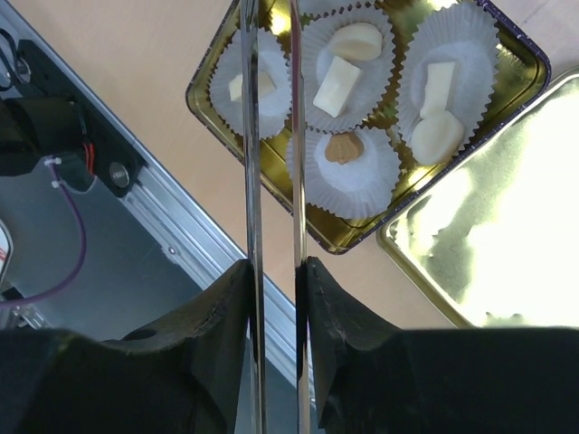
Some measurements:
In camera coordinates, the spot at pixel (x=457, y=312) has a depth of 11 inches.
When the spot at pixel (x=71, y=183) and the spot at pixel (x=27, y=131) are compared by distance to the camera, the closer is the spot at pixel (x=27, y=131).
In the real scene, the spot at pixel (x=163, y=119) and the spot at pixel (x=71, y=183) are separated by 8 inches, point to point.
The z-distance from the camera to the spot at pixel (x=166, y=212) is 16 inches.
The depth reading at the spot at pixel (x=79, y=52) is 15 inches.
